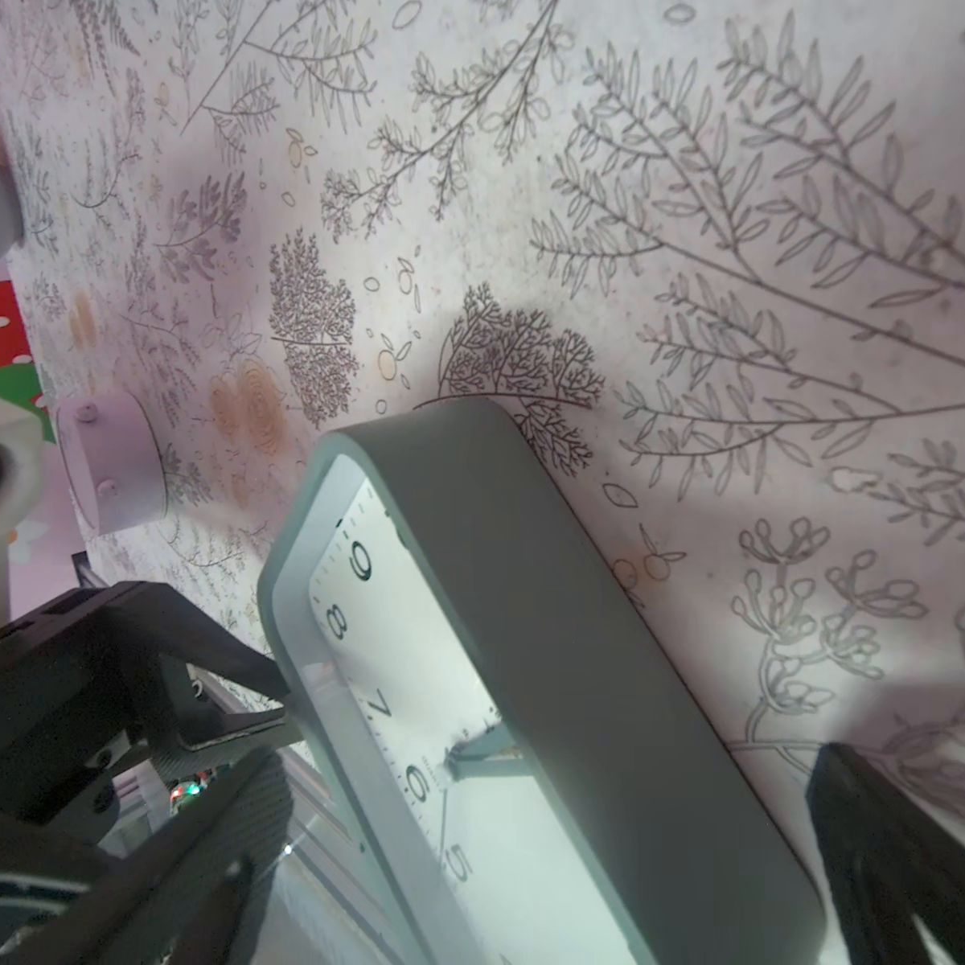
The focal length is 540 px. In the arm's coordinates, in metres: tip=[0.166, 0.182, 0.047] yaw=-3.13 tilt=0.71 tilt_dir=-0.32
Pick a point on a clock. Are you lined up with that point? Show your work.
Clock: at (663, 872)
Going straight down, the gripper lands at: (573, 761)
Error right in the picture ≈ 0.017 m
Error up in the picture ≈ -0.015 m
Picture right, in the arm's axes = (cos(yaw), sin(yaw)) = (cos(-3.13), sin(-3.13)) = (-1.000, -0.012)
Picture up, in the arm's axes = (-sin(yaw), cos(yaw)) = (0.012, -1.000)
Move = error right * picture right + error up * picture up = 0.017 * (-1.000, -0.012) + (-0.015) * (0.012, -1.000) = (-0.017, 0.015) m
New position = tip + move = (0.166, 0.182) + (-0.017, 0.015) = (0.149, 0.197) m
Distance to move = sqrt((-0.017)^2 + 0.015^2) = 0.023 m
Lined up (within 0.02 m)? 0.023 >= 0.02, so no
